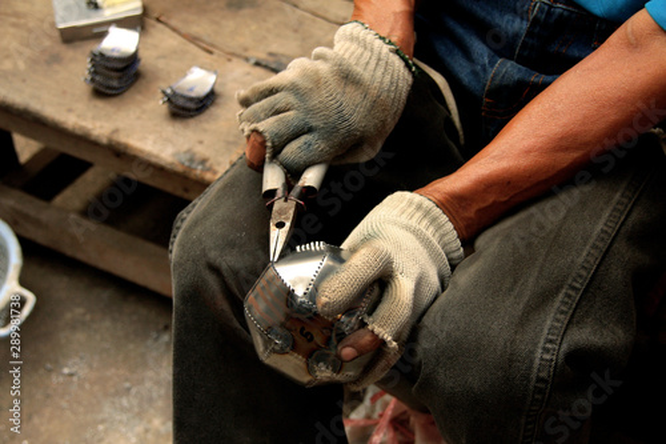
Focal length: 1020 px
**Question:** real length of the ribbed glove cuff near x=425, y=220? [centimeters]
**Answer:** Around 8.5 centimeters, longest side.

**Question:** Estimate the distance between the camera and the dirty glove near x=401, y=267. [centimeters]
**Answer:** It's about 86.9 centimeters away.

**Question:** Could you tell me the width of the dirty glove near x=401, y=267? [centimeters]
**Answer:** Around 9.5 centimeters across.

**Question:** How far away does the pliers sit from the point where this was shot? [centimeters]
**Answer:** The camera is 94.5 centimeters from the pliers.

